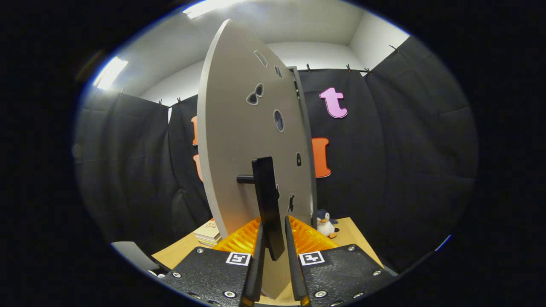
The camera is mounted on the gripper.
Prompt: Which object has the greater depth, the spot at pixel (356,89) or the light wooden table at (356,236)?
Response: The spot at pixel (356,89).

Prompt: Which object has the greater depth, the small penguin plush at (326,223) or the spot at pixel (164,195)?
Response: The spot at pixel (164,195).

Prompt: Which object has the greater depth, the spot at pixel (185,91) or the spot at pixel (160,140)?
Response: The spot at pixel (185,91).

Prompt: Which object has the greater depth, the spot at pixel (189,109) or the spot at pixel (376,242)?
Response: The spot at pixel (189,109).

